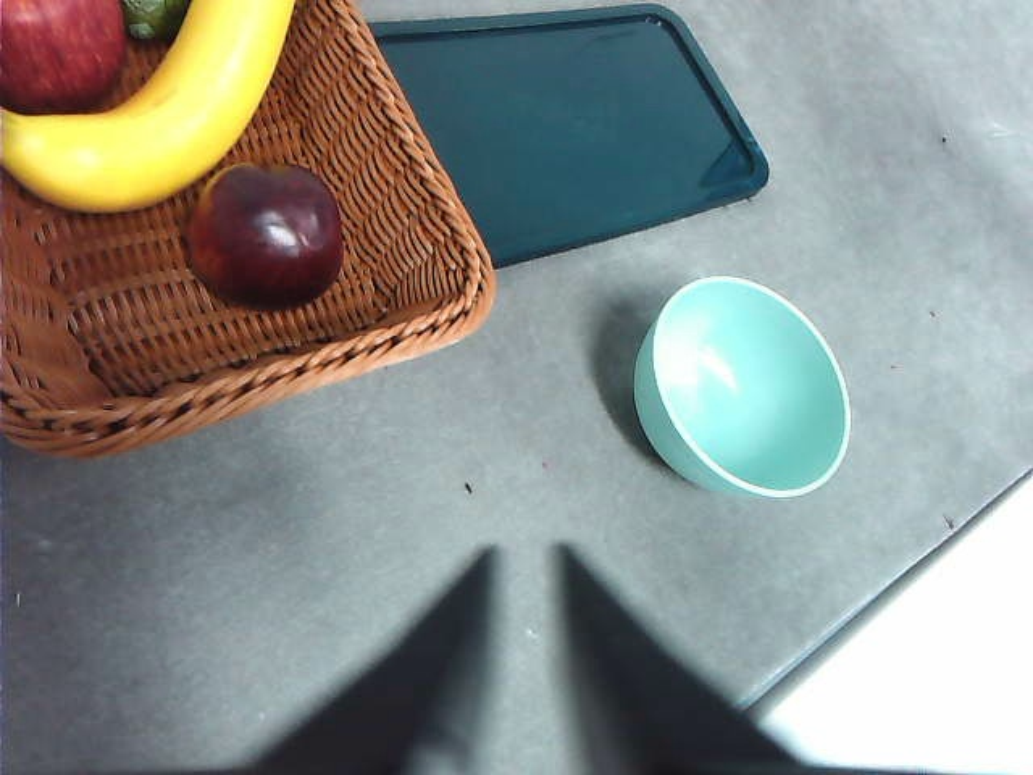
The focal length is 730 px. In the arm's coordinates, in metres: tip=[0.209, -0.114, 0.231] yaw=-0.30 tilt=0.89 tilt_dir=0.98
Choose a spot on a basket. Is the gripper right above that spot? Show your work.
Basket: at (123, 359)
Where the gripper would land: (358, 690)
Error right in the picture ≈ -0.112 m
Error up in the picture ≈ 0.121 m
Picture right, in the arm's axes = (cos(yaw), sin(yaw)) = (cos(-0.30), sin(-0.30)) = (0.955, -0.296)
Picture up, in the arm's axes = (-sin(yaw), cos(yaw)) = (0.296, 0.955)
Move = error right × picture right + error up × picture up = -0.112 × (0.955, -0.296) + 0.121 × (0.296, 0.955) = (-0.071, 0.149) m
Target = tip + move = (0.209, -0.114) + (-0.071, 0.149) = (0.138, 0.035) m
Distance to move = √((-0.071)² + 0.149²) = 0.165 m
Lined up (within 0.02 m)? 0.165 ≥ 0.02, so no
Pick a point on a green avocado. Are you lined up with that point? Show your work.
Green avocado: at (152, 25)
Where the gripper would land: (358, 690)
Error right in the picture ≈ -0.130 m
Error up in the picture ≈ 0.271 m
Picture right, in the arm's axes = (cos(yaw), sin(yaw)) = (cos(-0.30), sin(-0.30)) = (0.955, -0.296)
Picture up, in the arm's axes = (-sin(yaw), cos(yaw)) = (0.296, 0.955)
Move = error right × picture right + error up × picture up = -0.130 × (0.955, -0.296) + 0.271 × (0.296, 0.955) = (-0.044, 0.297) m
Target = tip + move = (0.209, -0.114) + (-0.044, 0.297) = (0.165, 0.183) m
Distance to move = √((-0.044)² + 0.297²) = 0.300 m
Lined up (within 0.02 m)? 0.300 ≥ 0.02, so no
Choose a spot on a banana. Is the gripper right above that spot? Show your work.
Banana: at (126, 157)
Where the gripper would land: (358, 690)
Error right in the picture ≈ -0.120 m
Error up in the picture ≈ 0.187 m
Picture right, in the arm's axes = (cos(yaw), sin(yaw)) = (cos(-0.30), sin(-0.30)) = (0.955, -0.296)
Picture up, in the arm's axes = (-sin(yaw), cos(yaw)) = (0.296, 0.955)
Move = error right × picture right + error up × picture up = -0.120 × (0.955, -0.296) + 0.187 × (0.296, 0.955) = (-0.059, 0.214) m
Target = tip + move = (0.209, -0.114) + (-0.059, 0.214) = (0.150, 0.100) m
Distance to move = √((-0.059)² + 0.214²) = 0.222 m
Lined up (within 0.02 m)? 0.222 ≥ 0.02, so no
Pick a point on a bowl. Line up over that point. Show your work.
Bowl: at (740, 388)
Where the gripper would land: (358, 690)
Error right in the picture ≈ 0.208 m
Error up in the picture ≈ 0.173 m
Picture right, in the arm's axes = (cos(yaw), sin(yaw)) = (cos(-0.30), sin(-0.30)) = (0.955, -0.296)
Picture up, in the arm's axes = (-sin(yaw), cos(yaw)) = (0.296, 0.955)
Move = error right × picture right + error up × picture up = 0.208 × (0.955, -0.296) + 0.173 × (0.296, 0.955) = (0.250, 0.104) m
Target = tip + move = (0.209, -0.114) + (0.250, 0.104) = (0.459, -0.010) m
Distance to move = √(0.250² + 0.104²) = 0.271 m
Lined up before the move (within 0.02 m)? 0.271 ≥ 0.02, so no
